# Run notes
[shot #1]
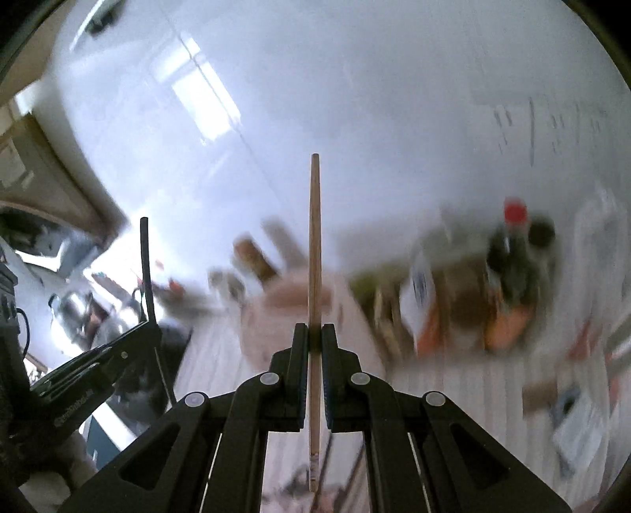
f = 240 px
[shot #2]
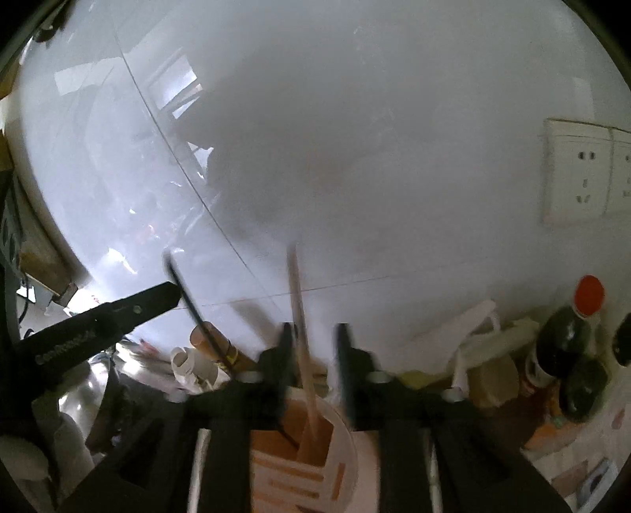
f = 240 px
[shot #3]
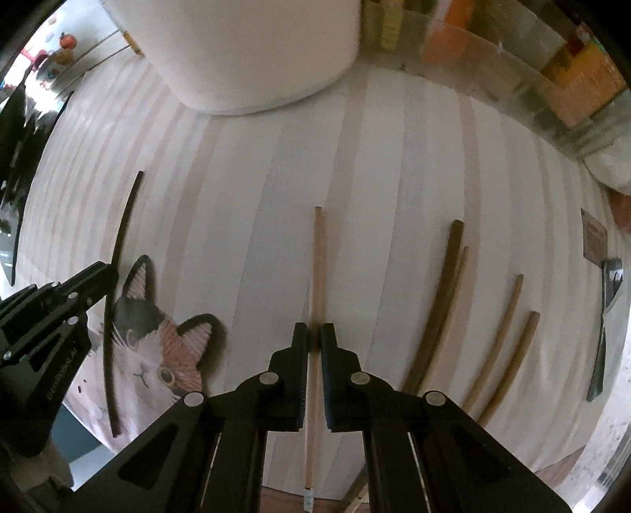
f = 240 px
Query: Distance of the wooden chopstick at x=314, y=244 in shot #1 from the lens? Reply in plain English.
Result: Seen from the camera, the wooden chopstick at x=314, y=244 in shot #1 lies at a depth of 12.3 cm.
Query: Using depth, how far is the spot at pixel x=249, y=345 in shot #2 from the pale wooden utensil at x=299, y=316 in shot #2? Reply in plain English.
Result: Measured point to point, the spot at pixel x=249, y=345 in shot #2 and the pale wooden utensil at x=299, y=316 in shot #2 are 12.5 cm apart.
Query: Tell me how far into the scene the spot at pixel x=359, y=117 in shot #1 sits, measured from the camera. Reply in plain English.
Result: The depth of the spot at pixel x=359, y=117 in shot #1 is 18.5 cm.
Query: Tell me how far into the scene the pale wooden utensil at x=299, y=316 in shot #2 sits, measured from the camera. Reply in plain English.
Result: The distance between the lens and the pale wooden utensil at x=299, y=316 in shot #2 is 23.9 cm.
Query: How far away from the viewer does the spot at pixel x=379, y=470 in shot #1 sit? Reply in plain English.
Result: Looking through the camera, the spot at pixel x=379, y=470 in shot #1 is about 4.1 cm away.
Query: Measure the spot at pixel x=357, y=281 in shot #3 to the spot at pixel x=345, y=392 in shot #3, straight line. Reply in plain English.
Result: Straight-line distance, the spot at pixel x=357, y=281 in shot #3 to the spot at pixel x=345, y=392 in shot #3: 6.3 cm.
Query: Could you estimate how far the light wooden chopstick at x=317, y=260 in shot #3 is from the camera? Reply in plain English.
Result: The distance between the camera and the light wooden chopstick at x=317, y=260 in shot #3 comes out to 12.7 cm.
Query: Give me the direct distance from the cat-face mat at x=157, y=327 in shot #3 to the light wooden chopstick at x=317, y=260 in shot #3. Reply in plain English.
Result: The distance from the cat-face mat at x=157, y=327 in shot #3 to the light wooden chopstick at x=317, y=260 in shot #3 is 11.7 cm.
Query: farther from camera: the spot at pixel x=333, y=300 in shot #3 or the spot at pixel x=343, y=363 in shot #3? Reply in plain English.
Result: Between the spot at pixel x=333, y=300 in shot #3 and the spot at pixel x=343, y=363 in shot #3, the one lying at greater depth is the spot at pixel x=333, y=300 in shot #3.
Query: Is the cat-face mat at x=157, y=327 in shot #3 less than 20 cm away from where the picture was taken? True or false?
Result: true
